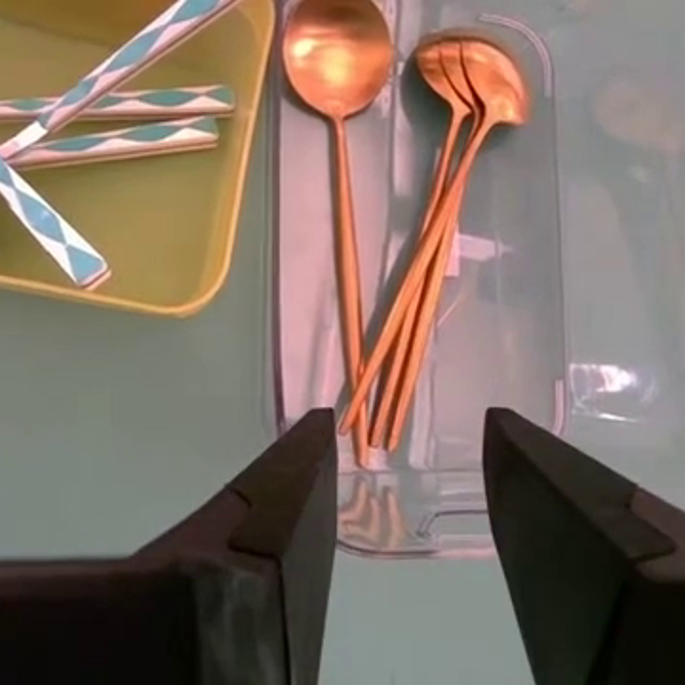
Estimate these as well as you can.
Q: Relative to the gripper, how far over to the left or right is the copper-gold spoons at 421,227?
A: Right 2.4 cm.
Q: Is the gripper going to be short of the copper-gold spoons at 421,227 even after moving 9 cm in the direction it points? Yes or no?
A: Yes.
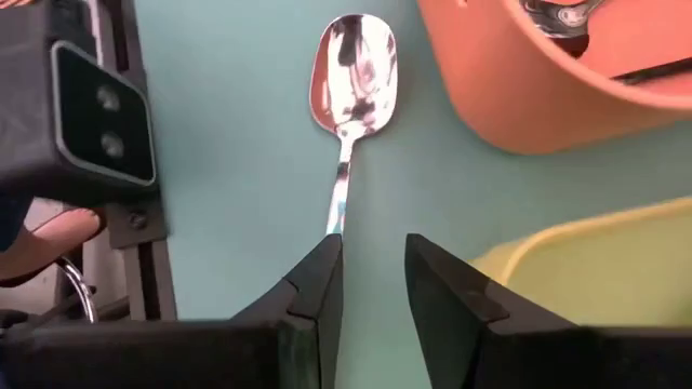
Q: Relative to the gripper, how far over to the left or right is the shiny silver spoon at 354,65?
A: Left 0.6 cm.
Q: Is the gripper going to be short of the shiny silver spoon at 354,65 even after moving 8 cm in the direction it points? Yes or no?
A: No.
